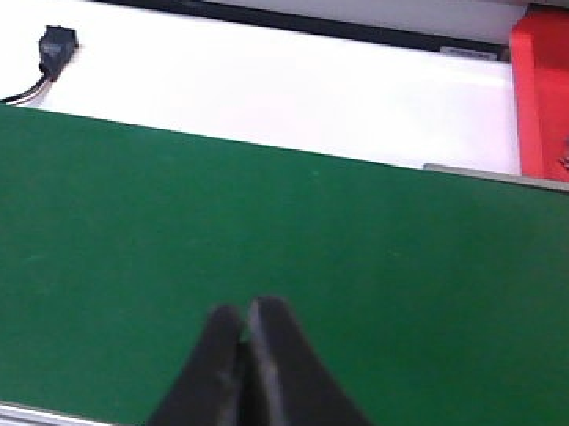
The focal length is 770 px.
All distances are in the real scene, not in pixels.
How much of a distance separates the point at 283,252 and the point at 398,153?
0.163 metres

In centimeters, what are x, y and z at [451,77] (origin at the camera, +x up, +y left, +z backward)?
(9.1, -11.2, -52.1)

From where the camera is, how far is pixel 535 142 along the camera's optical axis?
44.4 centimetres

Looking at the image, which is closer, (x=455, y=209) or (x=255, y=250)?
(x=255, y=250)

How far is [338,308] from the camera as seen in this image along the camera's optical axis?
32.4 cm

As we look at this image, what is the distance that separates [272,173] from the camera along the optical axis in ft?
1.189

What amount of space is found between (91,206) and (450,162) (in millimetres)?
228

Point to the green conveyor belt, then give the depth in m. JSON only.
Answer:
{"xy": [137, 249], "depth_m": 0.332}

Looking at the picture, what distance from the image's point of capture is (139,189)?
1.149 ft

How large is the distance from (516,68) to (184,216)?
253 millimetres

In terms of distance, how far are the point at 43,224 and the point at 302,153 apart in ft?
0.408

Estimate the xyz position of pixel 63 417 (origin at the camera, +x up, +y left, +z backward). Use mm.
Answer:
(-75, 81, -288)

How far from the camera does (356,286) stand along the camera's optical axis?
331 mm

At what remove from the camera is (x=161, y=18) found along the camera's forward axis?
536mm

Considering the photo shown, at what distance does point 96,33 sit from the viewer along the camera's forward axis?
20.50 inches

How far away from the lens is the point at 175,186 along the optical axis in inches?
13.91

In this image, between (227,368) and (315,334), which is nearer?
(227,368)

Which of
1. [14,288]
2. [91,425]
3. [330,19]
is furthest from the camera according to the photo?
[330,19]
